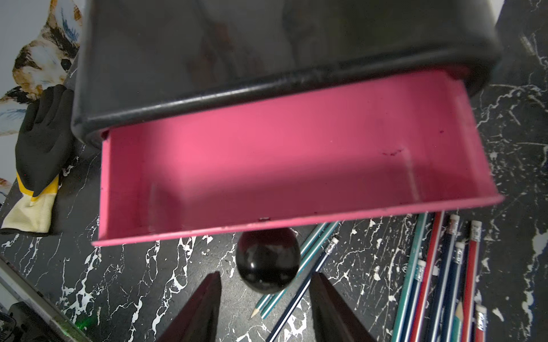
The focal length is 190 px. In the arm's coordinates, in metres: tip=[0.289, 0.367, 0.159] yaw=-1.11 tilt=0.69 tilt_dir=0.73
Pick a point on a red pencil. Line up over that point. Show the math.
Red pencil: pixel (476, 225)
Going straight down, the gripper lands at: (291, 242)
Offset right in the picture ≈ 0.186 m
Offset up in the picture ≈ 0.024 m
Picture right, in the arm's axes = (cos(yaw), sin(yaw)) = (cos(-1.11), sin(-1.11)) = (0.445, -0.896)
Picture up, in the arm's axes = (-sin(yaw), cos(yaw)) = (0.896, 0.445)
Move = offset right * picture right + offset up * picture up = 0.186 * (0.445, -0.896) + 0.024 * (0.896, 0.445) = (0.104, -0.156) m
Goal = tip + move = (0.289, 0.367) + (0.104, -0.156) = (0.393, 0.211) m
Length of the move = sqrt(0.104^2 + (-0.156)^2) = 0.187 m
Lined up before moving (within 0.02 m)? 0.187 >= 0.02, so no
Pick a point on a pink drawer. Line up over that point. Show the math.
Pink drawer: pixel (368, 148)
Going straight down, the gripper lands at: (291, 242)
Offset right in the picture ≈ 0.053 m
Offset up in the picture ≈ 0.065 m
Picture right, in the arm's axes = (cos(yaw), sin(yaw)) = (cos(-1.11), sin(-1.11)) = (0.445, -0.896)
Picture up, in the arm's axes = (-sin(yaw), cos(yaw)) = (0.896, 0.445)
Move = offset right * picture right + offset up * picture up = 0.053 * (0.445, -0.896) + 0.065 * (0.896, 0.445) = (0.082, -0.019) m
Goal = tip + move = (0.289, 0.367) + (0.082, -0.019) = (0.371, 0.348) m
Length of the move = sqrt(0.082^2 + (-0.019)^2) = 0.084 m
Lined up before moving (within 0.02 m)? 0.084 >= 0.02, so no
